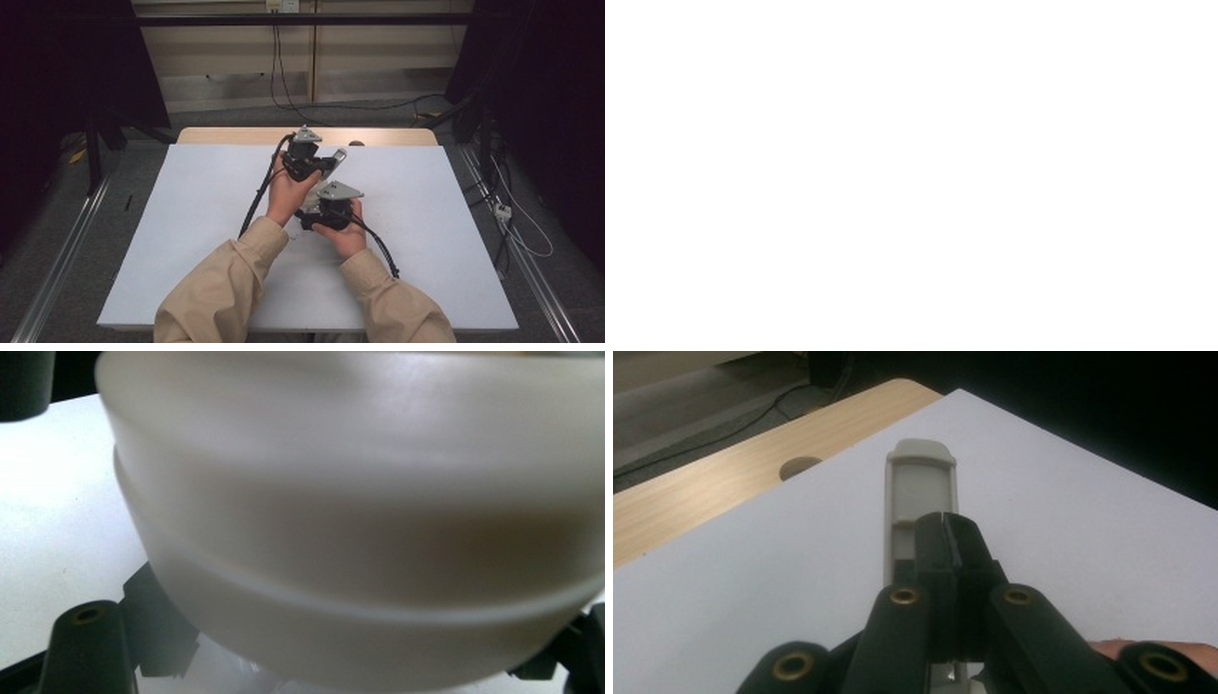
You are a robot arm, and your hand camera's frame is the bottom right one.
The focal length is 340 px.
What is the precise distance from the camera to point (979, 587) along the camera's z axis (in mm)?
81

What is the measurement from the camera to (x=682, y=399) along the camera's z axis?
150.0 centimetres

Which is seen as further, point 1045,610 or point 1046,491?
point 1046,491

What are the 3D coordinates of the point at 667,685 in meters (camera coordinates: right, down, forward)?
(-0.139, 0.091, 0.188)

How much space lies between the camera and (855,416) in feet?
1.409

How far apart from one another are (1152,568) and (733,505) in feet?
1.224

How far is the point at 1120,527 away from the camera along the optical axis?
12.84 inches

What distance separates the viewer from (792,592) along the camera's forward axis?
9.27 inches

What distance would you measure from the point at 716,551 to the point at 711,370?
1.857 m

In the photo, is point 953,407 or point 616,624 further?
point 953,407

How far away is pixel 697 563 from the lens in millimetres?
239

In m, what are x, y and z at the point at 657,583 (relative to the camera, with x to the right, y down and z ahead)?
(-0.173, 0.041, 0.225)

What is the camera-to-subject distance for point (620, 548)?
0.264m

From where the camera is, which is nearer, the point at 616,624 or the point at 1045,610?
the point at 1045,610

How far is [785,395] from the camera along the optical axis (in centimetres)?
162.2

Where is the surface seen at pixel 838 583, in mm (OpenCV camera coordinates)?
(-56, 44, 245)

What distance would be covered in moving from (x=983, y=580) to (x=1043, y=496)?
0.934 feet

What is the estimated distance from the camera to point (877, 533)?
0.281 meters

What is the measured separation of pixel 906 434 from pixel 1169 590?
0.933ft

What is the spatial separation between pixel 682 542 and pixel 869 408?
281 mm

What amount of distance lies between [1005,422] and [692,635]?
38.3 centimetres

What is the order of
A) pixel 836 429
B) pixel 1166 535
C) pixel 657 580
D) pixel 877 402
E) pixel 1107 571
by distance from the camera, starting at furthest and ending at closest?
1. pixel 877 402
2. pixel 836 429
3. pixel 1166 535
4. pixel 1107 571
5. pixel 657 580

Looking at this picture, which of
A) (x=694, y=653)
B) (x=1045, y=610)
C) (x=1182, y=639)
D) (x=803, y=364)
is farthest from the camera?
(x=803, y=364)
